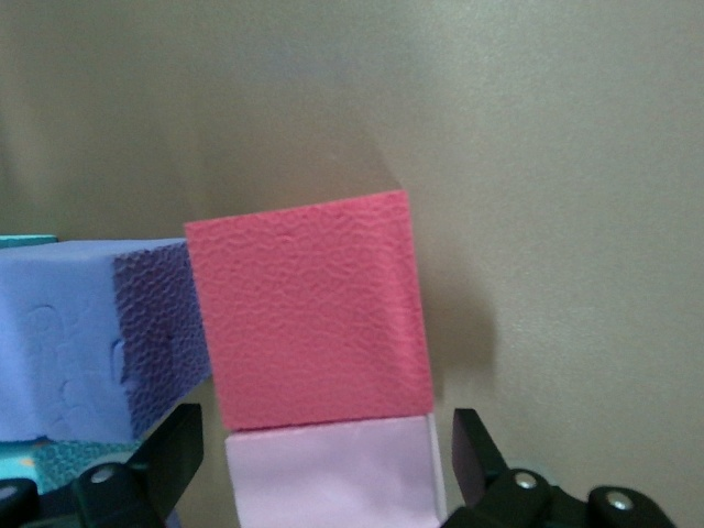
Q1. The purple block seen at (103, 341) sideways from the fingers: how far?
A1. Left 6.1 cm.

Q2. What tool-frame translation puts the tip on the pink block seen at (309, 297)?
A2. Left 0.1 cm, up 5.9 cm, back 4.9 cm.

Q3. How far is the purple block seen at (103, 341) displaced vertically from the end effector's aim, in the end effector frame?
A3. Up 4.5 cm.

